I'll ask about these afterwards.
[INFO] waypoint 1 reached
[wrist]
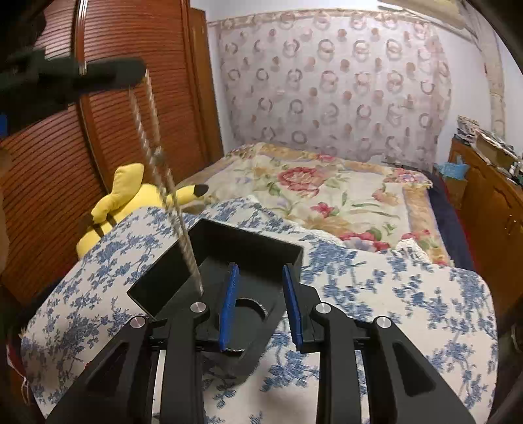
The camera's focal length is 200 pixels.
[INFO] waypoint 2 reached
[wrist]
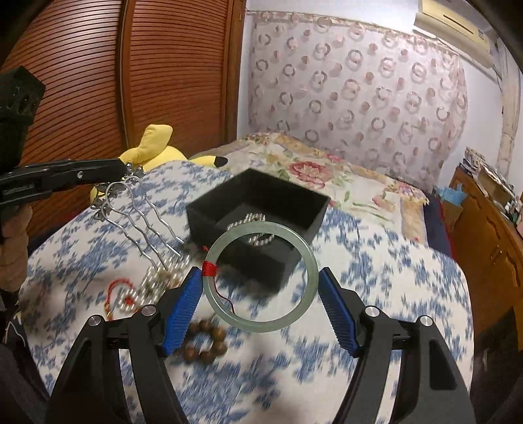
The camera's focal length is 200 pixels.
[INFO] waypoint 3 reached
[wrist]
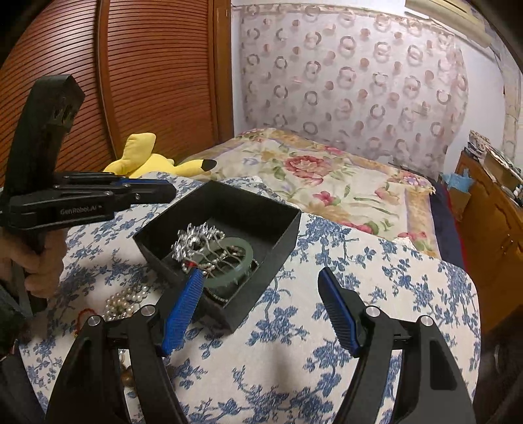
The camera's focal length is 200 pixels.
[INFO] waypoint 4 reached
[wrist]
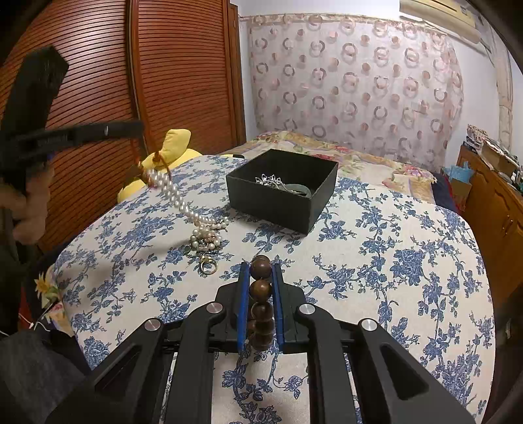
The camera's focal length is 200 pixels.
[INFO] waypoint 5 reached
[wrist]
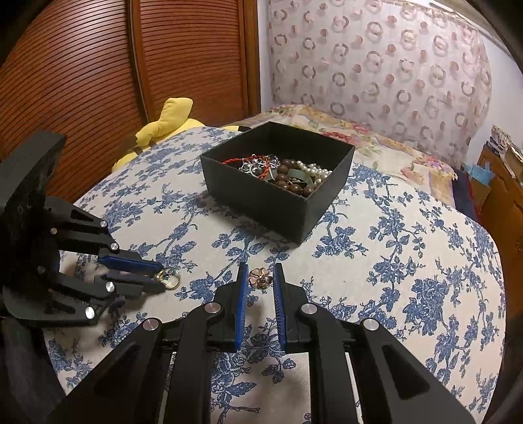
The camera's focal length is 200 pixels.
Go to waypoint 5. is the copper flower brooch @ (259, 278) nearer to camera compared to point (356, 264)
yes
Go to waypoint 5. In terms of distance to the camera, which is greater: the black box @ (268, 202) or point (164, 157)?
point (164, 157)
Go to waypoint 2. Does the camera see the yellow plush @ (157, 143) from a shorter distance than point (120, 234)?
no
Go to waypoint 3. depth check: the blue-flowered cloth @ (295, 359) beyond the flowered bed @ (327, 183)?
no
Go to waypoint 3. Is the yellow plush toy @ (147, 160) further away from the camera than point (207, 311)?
yes
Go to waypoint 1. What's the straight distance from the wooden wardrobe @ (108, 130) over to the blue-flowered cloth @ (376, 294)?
roughly 100.0 cm
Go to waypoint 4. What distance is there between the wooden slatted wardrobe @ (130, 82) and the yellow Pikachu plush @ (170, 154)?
roughly 46.0 cm
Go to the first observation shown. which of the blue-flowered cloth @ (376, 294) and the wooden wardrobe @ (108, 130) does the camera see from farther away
the wooden wardrobe
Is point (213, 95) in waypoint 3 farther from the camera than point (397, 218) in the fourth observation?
yes
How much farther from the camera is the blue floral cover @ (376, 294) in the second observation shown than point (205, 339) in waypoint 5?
13.8 cm
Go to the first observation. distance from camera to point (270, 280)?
roughly 22.0 cm
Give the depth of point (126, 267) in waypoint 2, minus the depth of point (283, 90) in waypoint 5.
-166.9 cm
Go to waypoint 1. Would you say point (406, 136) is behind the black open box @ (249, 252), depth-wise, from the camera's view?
yes
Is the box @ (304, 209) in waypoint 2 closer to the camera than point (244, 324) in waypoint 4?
no
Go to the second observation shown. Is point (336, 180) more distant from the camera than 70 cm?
yes
